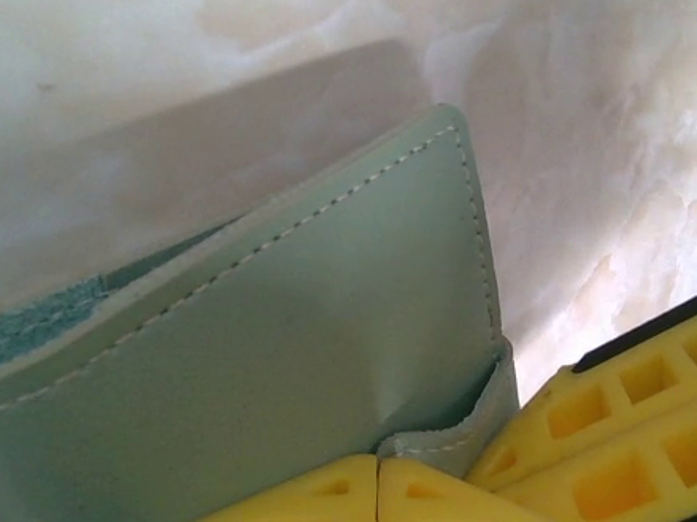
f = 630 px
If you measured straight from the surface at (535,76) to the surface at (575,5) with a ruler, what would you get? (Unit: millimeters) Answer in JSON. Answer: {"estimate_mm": 19}
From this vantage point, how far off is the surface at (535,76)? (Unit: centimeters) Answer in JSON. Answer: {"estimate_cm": 12.4}
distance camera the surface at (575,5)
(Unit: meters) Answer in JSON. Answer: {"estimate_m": 0.127}
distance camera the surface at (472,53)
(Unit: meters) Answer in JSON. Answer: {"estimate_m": 0.109}
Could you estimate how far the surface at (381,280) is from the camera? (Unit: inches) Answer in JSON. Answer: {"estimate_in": 3.3}
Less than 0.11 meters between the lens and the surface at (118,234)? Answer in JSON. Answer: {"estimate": true}
